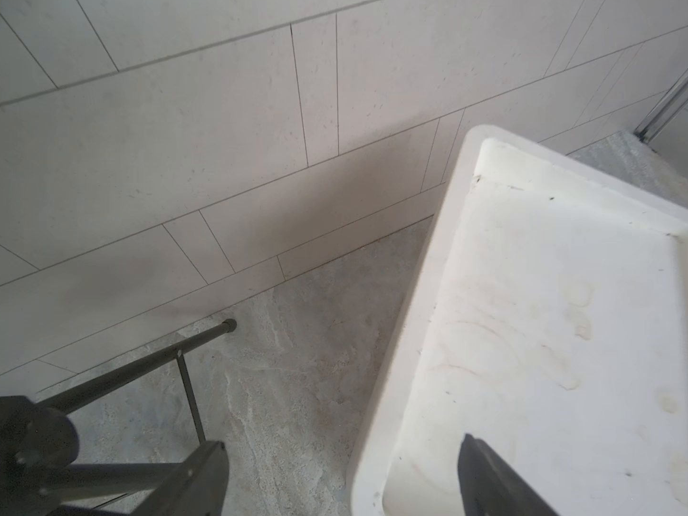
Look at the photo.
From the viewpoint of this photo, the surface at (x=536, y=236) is 24.3 centimeters away.
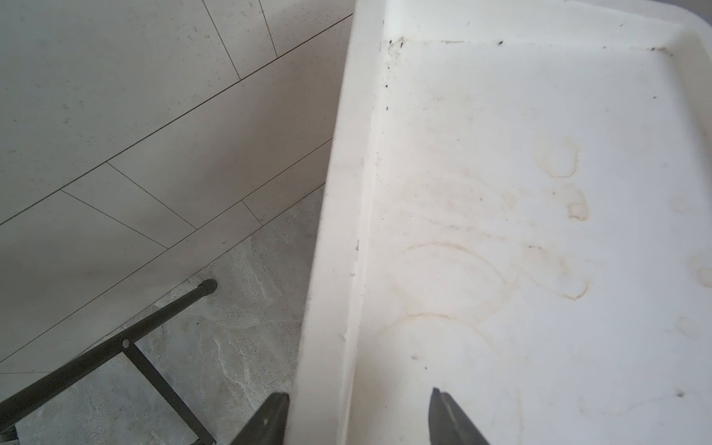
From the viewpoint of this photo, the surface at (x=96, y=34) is 18.1 centimeters away.
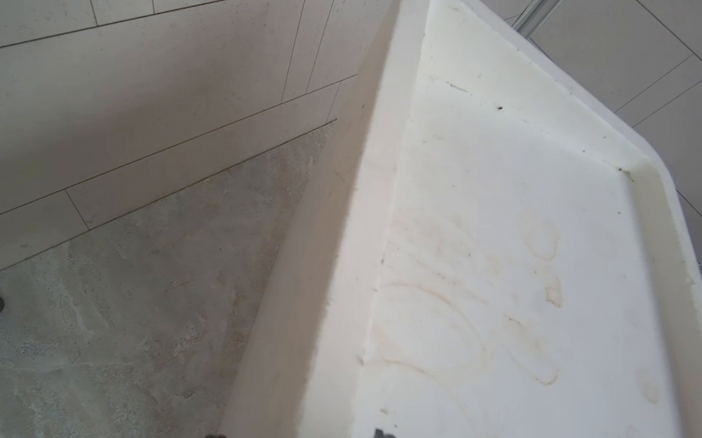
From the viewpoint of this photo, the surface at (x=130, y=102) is 25.0 centimeters away.
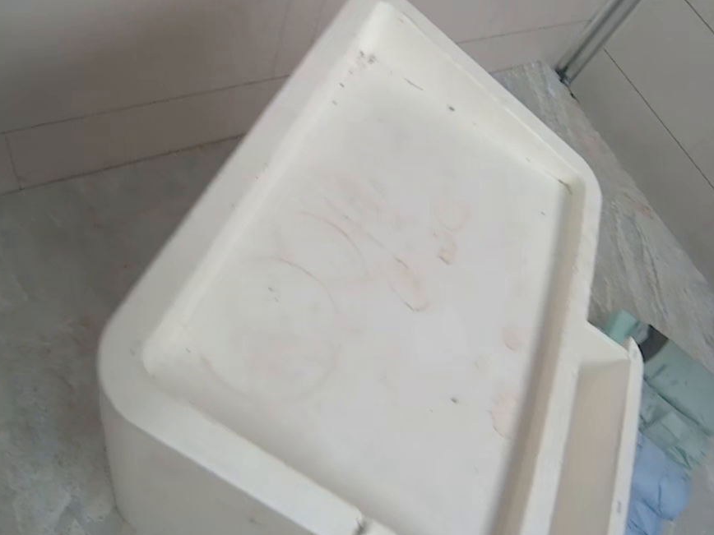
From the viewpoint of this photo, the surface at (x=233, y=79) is 51.5 centimeters away.
